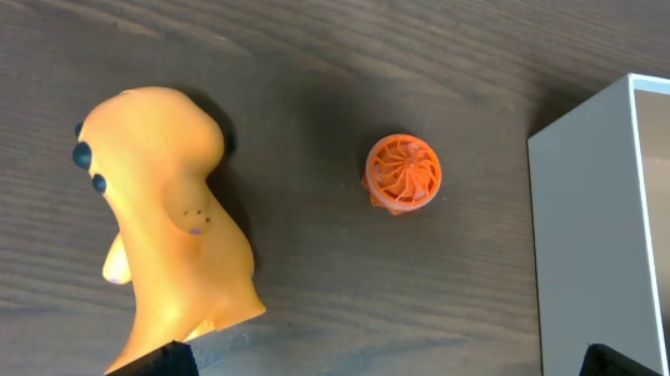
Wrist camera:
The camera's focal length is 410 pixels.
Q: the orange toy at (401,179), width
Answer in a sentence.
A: Measured across, the orange toy at (401,179) comes to 5.2 centimetres.
